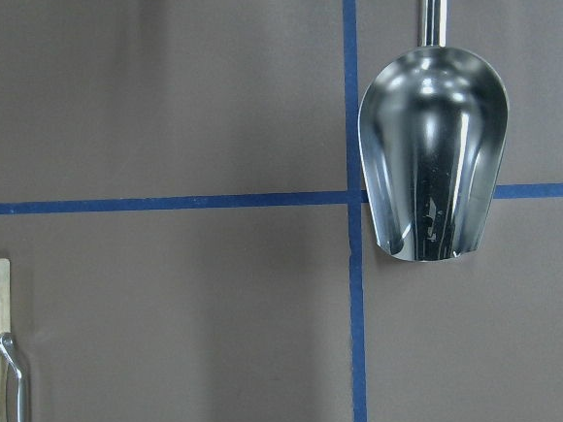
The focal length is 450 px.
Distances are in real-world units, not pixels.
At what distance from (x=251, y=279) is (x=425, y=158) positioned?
15.8 cm

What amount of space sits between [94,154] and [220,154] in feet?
0.356

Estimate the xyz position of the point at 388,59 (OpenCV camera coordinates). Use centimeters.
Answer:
(8.2, -11.6, 34.1)

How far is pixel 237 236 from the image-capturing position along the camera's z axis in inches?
13.98

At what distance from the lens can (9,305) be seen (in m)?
0.379

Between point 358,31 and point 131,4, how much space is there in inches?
7.50

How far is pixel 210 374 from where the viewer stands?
13.95 inches

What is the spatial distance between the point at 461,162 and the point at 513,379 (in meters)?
0.162

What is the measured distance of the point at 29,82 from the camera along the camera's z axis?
38.7cm

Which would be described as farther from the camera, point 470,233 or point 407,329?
point 407,329

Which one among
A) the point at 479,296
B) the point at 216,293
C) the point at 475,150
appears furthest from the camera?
the point at 216,293

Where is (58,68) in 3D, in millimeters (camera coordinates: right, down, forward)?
(-190, -122, 383)

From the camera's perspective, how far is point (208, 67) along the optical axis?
36.3 centimetres

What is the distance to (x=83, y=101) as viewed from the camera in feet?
1.241

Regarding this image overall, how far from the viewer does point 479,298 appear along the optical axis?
327 millimetres

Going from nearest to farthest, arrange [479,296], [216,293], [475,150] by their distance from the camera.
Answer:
[475,150], [479,296], [216,293]

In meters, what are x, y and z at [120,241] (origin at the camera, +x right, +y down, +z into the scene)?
(-0.132, 0.025, 0.369)

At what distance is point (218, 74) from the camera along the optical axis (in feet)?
1.186

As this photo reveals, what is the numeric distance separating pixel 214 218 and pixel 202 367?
0.118 m

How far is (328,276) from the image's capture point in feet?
1.127

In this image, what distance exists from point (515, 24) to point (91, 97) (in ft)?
1.110

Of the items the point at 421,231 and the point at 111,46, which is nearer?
the point at 421,231

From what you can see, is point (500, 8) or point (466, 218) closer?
point (466, 218)
